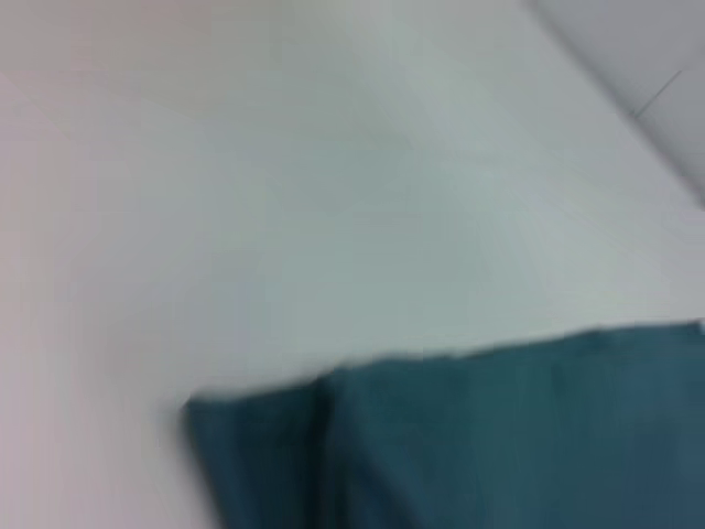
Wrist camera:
How much farther into the scene does the point at (672, 379) lie than the point at (234, 345)?
A. 12.2 cm B. 19.9 cm
Answer:
B. 19.9 cm
i need the depth for the point at (99, 337)
A. 9.5 cm B. 29.5 cm C. 5.4 cm D. 16.7 cm
Answer:
B. 29.5 cm
How far is the point at (64, 108) from me, looking through this camera?
A. 38.5 cm B. 24.8 cm
Answer:
A. 38.5 cm
The point at (359, 270) is how far from the camera?
A. 42.6 cm B. 28.2 cm
Answer:
A. 42.6 cm
